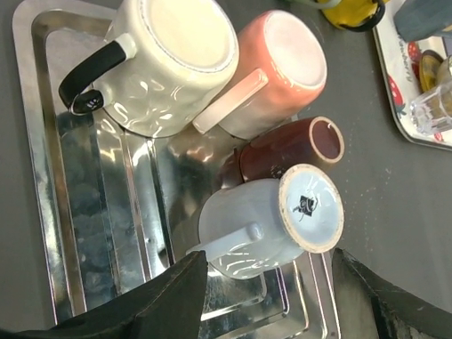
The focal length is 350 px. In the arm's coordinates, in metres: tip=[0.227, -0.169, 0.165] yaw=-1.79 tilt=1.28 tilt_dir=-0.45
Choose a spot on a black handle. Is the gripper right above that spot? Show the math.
Black handle: at (80, 102)
Spot straight below the gripper: (147, 289)
Error right in the picture ≈ -0.071 m
Error up in the picture ≈ 0.118 m
Picture right, in the arm's axes = (cos(yaw), sin(yaw)) = (cos(-1.79), sin(-1.79)) = (-0.217, -0.976)
Picture up, in the arm's axes = (-sin(yaw), cos(yaw)) = (0.976, -0.217)
Move = error right · picture right + error up · picture up = -0.071 · (-0.217, -0.976) + 0.118 · (0.976, -0.217) = (0.131, 0.044) m
New position = tip + move = (0.227, -0.169) + (0.131, 0.044) = (0.358, -0.125) m
Distance to move = √(0.131² + 0.044²) = 0.138 m
Lined up (within 0.02 m)? 0.138 ≥ 0.02, so no
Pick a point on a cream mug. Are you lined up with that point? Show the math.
Cream mug: at (167, 60)
Spot straight below the gripper: (147, 289)
Error right in the picture ≈ -0.035 m, after correcting for the viewing angle (in raw pixels, the point is right of the landing spot)
Error up in the picture ≈ 0.129 m
Picture right, in the arm's axes = (cos(yaw), sin(yaw)) = (cos(-1.79), sin(-1.79)) = (-0.217, -0.976)
Picture up, in the arm's axes = (-sin(yaw), cos(yaw)) = (0.976, -0.217)
Move = error right · picture right + error up · picture up = -0.035 · (-0.217, -0.976) + 0.129 · (0.976, -0.217) = (0.133, 0.006) m
New position = tip + move = (0.227, -0.169) + (0.133, 0.006) = (0.360, -0.163) m
Distance to move = √(0.133² + 0.006²) = 0.133 m
Lined up (within 0.02 m)? 0.133 ≥ 0.02, so no
